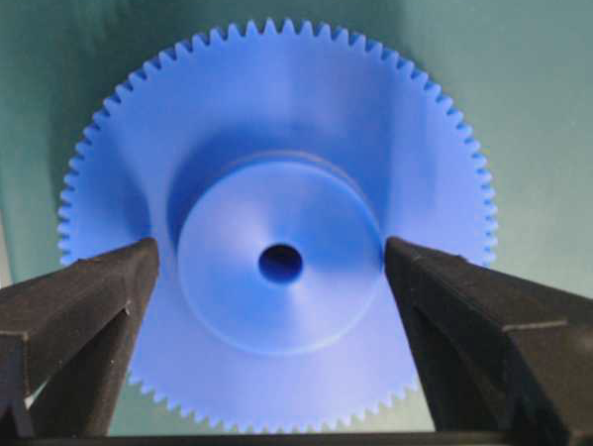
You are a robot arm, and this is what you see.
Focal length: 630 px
Q1. Camera-to-small gear at (x=280, y=126) range?
A) 170.1 cm
B) 35.8 cm
C) 78.1 cm
D) 16.4 cm
A1. D

Q2. Camera-to-spot at pixel (x=108, y=248) range?
A) 11.1 cm
B) 17.2 cm
A2. B

Q3. Camera-to-spot at pixel (x=279, y=297) range?
A) 24.4 cm
B) 17.1 cm
C) 34.7 cm
A3. B

Q4. Camera-to-spot at pixel (x=100, y=387) range?
A) 25.7 cm
B) 36.1 cm
C) 13.0 cm
D) 18.3 cm
A4. C

Q5. Camera-to-spot at pixel (x=443, y=190) range?
A) 35.8 cm
B) 17.3 cm
A5. B

